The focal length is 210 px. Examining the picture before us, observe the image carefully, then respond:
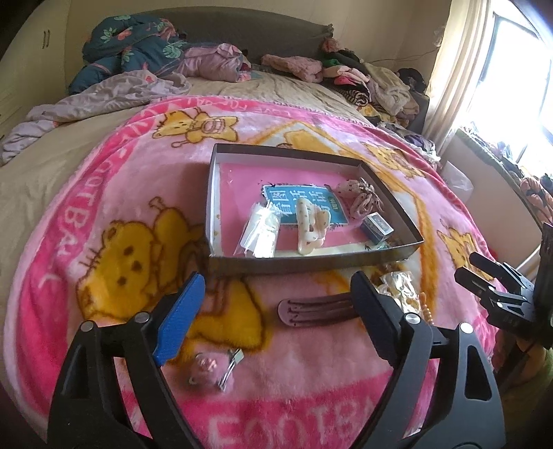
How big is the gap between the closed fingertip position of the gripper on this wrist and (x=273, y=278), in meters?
0.10

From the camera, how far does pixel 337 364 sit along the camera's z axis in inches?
6.87

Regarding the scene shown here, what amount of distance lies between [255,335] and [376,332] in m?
0.14

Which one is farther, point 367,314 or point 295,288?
point 295,288

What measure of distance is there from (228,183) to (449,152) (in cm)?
194.1

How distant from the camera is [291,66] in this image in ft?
4.30

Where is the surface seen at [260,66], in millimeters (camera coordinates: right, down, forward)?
(-130, -1298, 1451)

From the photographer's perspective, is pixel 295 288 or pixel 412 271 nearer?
pixel 295 288

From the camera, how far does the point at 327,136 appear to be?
568mm

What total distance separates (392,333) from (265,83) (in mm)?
1328

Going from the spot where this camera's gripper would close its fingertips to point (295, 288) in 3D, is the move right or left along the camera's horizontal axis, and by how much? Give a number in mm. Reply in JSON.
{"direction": "right", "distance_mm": 21}

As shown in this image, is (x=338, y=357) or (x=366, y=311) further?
(x=338, y=357)

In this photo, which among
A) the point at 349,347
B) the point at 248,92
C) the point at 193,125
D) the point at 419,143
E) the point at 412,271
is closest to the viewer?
the point at 349,347

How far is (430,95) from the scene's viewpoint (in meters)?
1.30

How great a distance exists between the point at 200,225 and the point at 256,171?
153 mm

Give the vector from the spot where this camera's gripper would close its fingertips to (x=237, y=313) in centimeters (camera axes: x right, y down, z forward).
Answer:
(-3.8, 5.5, 6.1)

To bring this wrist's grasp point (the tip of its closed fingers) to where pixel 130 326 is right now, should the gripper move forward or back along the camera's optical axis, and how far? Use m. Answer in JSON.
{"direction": "back", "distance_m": 0.070}

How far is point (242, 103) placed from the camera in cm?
60.7

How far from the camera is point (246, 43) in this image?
137.5 cm

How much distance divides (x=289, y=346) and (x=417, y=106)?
2.10 metres

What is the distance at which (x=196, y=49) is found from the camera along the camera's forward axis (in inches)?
33.41

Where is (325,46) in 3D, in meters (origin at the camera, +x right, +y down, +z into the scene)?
(0.457, -1.620, 1.451)

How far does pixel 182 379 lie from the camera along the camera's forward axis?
0.13 m

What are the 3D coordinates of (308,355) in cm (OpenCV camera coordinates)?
(3.1, 13.3, 17.7)

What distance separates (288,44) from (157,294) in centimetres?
208.4

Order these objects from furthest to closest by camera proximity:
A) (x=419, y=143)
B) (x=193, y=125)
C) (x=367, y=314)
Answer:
(x=419, y=143) → (x=193, y=125) → (x=367, y=314)

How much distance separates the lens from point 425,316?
0.22 metres
